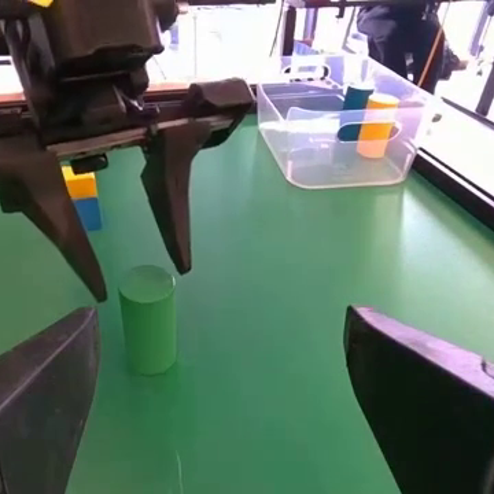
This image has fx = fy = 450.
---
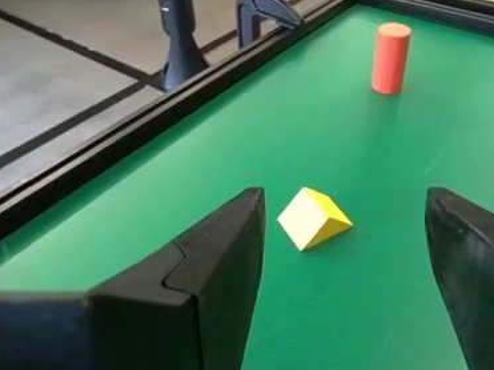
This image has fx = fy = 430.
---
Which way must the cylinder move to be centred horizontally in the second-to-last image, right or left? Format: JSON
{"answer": "right"}
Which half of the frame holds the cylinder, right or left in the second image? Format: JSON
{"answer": "right"}
